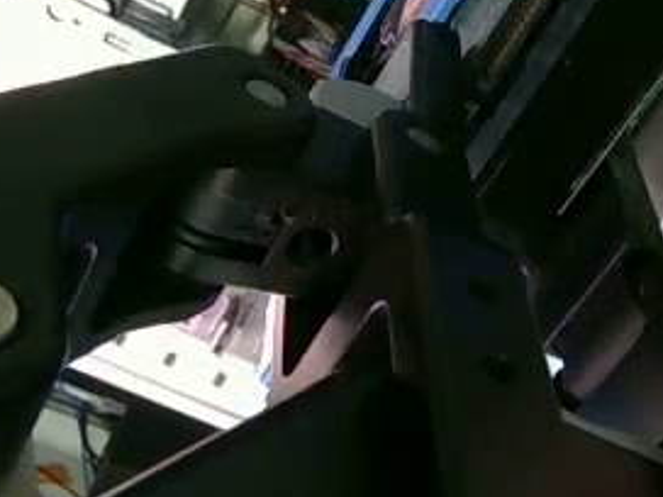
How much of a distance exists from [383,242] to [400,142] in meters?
0.018

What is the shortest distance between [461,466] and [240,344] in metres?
0.637

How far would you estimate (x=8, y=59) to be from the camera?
0.617 metres

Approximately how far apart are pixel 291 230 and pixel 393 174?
13mm

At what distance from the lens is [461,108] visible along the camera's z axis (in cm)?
12.5

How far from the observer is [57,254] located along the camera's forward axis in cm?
8.1

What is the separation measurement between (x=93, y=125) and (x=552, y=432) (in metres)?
0.052

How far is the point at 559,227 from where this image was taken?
14.1 cm

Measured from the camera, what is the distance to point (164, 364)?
2.437 ft

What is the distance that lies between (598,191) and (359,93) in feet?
0.125

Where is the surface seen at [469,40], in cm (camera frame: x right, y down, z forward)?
(2.1, -3.2, 14.3)

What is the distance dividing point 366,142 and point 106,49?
0.318m

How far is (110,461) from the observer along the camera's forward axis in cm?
171.5

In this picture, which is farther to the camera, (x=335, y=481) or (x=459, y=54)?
(x=459, y=54)

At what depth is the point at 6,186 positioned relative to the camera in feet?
0.277

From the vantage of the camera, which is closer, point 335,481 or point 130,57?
point 335,481

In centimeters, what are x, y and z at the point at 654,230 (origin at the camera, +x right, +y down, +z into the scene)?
(4.5, -0.3, 13.0)

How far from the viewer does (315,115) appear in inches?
4.53

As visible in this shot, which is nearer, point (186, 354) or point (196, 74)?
point (196, 74)

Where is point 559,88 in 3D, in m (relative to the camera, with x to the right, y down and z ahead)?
(0.031, -0.022, 0.129)

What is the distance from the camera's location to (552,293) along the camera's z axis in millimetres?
137

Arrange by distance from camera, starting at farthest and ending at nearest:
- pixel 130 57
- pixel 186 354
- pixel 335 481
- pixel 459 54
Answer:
pixel 186 354, pixel 130 57, pixel 459 54, pixel 335 481

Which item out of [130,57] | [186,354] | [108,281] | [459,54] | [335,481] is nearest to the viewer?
[335,481]
